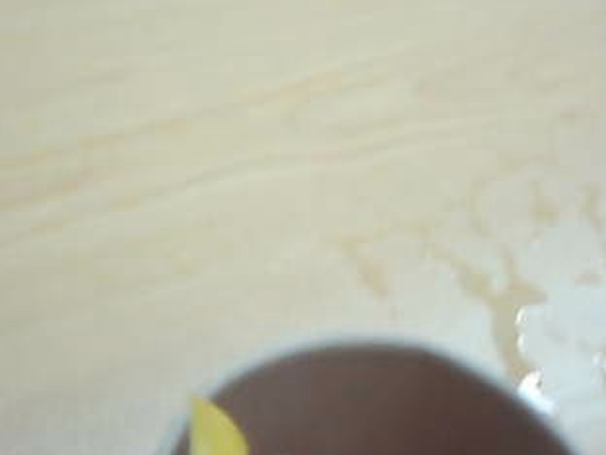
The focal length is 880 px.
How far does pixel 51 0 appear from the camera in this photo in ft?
1.349

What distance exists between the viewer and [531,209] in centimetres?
34.0

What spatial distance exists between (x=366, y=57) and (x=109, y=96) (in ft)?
0.397

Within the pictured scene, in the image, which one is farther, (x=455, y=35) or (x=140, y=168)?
(x=455, y=35)

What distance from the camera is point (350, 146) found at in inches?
14.02

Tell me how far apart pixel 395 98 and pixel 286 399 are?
0.248 meters

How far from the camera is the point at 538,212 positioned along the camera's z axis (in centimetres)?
33.9

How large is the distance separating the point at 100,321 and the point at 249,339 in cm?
4.7

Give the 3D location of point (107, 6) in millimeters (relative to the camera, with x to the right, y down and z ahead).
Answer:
(-92, -105, 413)

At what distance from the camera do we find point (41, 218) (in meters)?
0.305

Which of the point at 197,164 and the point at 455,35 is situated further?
the point at 455,35

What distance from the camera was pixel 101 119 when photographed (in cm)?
35.0

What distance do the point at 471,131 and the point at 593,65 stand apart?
0.307 feet

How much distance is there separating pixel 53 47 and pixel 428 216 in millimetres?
181

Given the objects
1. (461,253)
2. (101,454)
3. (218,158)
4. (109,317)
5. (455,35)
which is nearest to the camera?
(101,454)

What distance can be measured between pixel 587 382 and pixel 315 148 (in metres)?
0.136

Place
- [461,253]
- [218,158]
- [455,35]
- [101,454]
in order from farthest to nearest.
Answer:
[455,35]
[218,158]
[461,253]
[101,454]

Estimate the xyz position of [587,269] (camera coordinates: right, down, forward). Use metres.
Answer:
(0.102, 0.015, 0.320)

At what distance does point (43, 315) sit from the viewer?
0.275 meters

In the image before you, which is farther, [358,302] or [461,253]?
[461,253]

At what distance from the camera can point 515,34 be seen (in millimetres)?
438

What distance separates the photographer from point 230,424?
10.7cm

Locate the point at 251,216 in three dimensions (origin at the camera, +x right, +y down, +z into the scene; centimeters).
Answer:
(-1.9, -0.4, 31.9)
